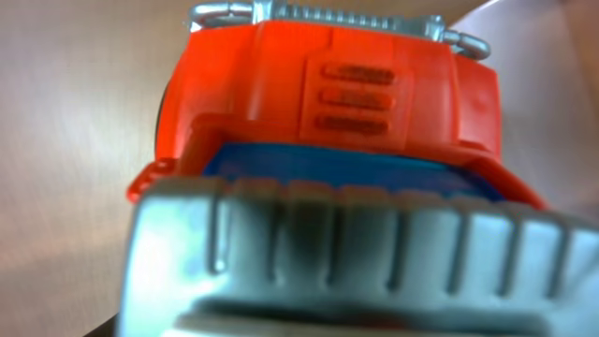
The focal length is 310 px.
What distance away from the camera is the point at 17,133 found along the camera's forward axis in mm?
211

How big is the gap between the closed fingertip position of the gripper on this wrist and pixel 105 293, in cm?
19.9

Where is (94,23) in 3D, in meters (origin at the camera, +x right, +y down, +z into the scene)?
(-0.141, -0.100, 0.206)

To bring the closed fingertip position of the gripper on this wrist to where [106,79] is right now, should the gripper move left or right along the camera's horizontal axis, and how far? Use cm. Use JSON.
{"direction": "left", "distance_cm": 13.4}

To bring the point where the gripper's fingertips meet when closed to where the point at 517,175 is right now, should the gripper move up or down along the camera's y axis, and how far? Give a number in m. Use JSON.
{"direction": "up", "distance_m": 0.029}

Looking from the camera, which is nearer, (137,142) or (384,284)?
(384,284)

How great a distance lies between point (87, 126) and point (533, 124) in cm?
31.8

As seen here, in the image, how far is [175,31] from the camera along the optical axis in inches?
8.17

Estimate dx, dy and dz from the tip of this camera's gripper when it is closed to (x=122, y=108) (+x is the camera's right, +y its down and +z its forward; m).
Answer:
(-0.123, -0.076, 0.116)

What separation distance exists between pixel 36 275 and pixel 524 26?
39.2cm

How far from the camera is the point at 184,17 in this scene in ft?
0.679

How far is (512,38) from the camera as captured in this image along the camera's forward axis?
0.210 meters

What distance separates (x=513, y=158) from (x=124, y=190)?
0.281 metres

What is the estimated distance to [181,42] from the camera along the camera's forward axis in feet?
0.684

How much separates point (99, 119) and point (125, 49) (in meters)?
0.052

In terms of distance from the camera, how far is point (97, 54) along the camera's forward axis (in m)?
0.208

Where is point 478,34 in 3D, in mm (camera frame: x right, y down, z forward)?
(125, -94, 210)

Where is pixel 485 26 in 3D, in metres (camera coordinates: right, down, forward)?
(0.129, -0.099, 0.209)

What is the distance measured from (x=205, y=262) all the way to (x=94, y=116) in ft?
0.695

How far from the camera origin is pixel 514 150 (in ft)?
0.715

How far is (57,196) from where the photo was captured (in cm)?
21.5

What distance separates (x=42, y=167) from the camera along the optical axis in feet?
0.700

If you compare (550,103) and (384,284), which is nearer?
(384,284)

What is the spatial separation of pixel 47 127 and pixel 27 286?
11.8 cm

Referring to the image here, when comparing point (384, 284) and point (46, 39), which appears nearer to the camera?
point (384, 284)
